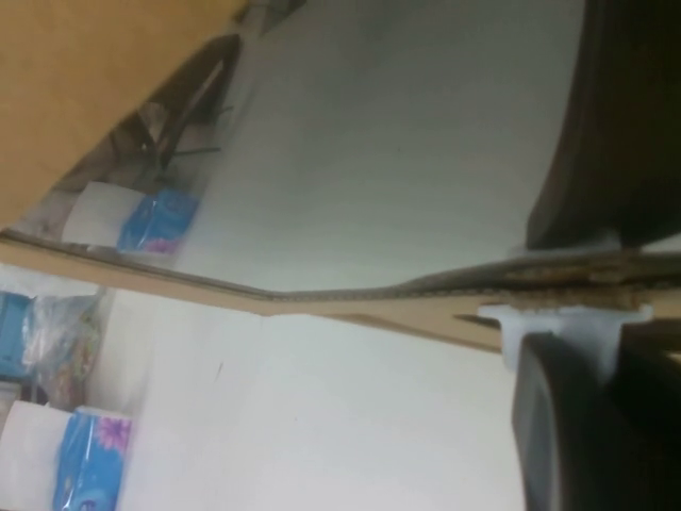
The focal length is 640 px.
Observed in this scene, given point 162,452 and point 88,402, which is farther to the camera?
point 88,402

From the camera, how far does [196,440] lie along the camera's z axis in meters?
0.68

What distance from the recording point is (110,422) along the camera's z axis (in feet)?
2.74

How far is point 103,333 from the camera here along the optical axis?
1.11 metres

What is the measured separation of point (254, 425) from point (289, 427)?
0.06 metres

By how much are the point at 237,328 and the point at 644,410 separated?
587 millimetres

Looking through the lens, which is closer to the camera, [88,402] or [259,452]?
[259,452]

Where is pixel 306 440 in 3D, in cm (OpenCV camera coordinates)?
(-1.9, 13.8, 50.0)

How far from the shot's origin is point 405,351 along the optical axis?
42.7 cm

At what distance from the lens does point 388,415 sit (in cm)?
42.5

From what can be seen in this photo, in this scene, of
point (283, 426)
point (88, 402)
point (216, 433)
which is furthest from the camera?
point (88, 402)

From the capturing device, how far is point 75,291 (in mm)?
1146

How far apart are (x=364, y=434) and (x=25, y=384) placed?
3.086 feet

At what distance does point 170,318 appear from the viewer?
84.2cm

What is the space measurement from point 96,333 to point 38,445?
1.081 feet

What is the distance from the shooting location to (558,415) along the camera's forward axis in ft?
0.29

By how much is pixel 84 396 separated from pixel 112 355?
13.6 cm

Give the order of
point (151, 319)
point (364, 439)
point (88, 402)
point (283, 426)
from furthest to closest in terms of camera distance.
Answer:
point (88, 402) > point (151, 319) > point (283, 426) > point (364, 439)

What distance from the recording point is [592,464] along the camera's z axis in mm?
74

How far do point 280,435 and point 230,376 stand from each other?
0.13 metres

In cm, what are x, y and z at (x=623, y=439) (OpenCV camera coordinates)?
(3.6, 2.2, 8.0)

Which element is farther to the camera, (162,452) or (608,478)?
(162,452)

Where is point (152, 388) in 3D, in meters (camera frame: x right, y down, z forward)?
(-0.231, 0.162, 0.832)
